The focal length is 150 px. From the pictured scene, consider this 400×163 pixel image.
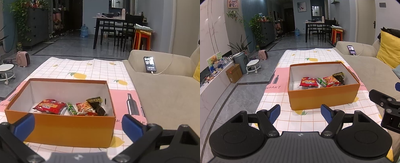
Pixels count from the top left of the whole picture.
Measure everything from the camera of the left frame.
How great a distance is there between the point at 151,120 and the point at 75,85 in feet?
1.04

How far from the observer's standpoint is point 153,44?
2.79m

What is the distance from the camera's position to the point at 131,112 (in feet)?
1.86

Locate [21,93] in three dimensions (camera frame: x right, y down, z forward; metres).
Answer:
(-0.258, 0.041, 0.450)

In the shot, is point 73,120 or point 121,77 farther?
point 121,77

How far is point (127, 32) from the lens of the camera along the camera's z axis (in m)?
3.44

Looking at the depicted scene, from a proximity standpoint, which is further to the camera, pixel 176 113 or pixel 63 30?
pixel 63 30

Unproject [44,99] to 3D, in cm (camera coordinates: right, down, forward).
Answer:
(-21.8, 7.2, 55.9)

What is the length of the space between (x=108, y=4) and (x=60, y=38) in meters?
2.04

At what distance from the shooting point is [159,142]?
0.282 feet

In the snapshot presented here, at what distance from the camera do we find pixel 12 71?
1.64 m

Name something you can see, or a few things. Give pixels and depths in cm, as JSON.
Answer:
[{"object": "beige sofa", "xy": [170, 97], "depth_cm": 69.6}, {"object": "checked lemon-print cloth", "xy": [81, 69], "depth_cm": 96.5}, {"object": "red-orange snack bag", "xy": [86, 108], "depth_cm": 49.3}, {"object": "dark green packet", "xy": [97, 103], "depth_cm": 49.6}, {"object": "red snack bag", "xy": [49, 106], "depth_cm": 48.0}, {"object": "orange cardboard box", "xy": [61, 130], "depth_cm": 36.2}]

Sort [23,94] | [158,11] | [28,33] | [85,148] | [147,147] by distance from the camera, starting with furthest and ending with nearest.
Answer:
[28,33] → [158,11] → [23,94] → [85,148] → [147,147]

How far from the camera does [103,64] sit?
1073mm

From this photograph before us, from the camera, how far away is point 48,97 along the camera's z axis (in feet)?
1.83

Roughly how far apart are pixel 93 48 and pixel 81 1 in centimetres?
296.4

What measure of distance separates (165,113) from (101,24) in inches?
136.04

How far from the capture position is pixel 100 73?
92.6 centimetres
